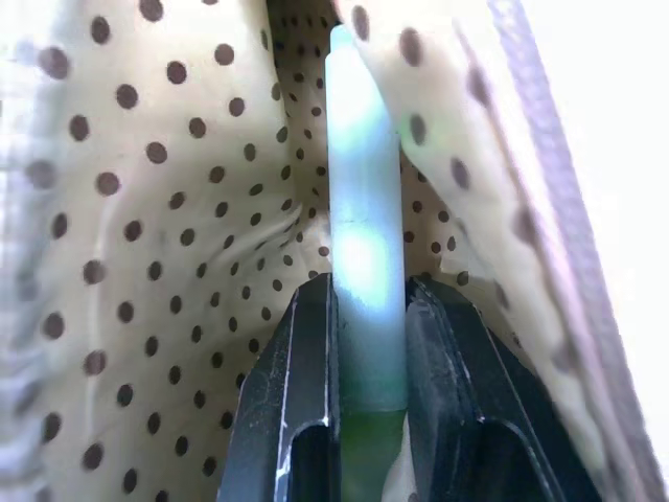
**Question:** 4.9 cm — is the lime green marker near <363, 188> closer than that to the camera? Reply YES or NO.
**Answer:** NO

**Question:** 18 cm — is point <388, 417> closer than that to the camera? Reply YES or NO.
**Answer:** YES

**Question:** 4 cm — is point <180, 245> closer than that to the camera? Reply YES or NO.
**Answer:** NO

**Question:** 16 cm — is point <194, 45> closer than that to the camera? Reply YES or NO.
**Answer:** YES

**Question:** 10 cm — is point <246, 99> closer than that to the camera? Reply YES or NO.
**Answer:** YES

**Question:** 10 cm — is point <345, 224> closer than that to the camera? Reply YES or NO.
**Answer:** YES

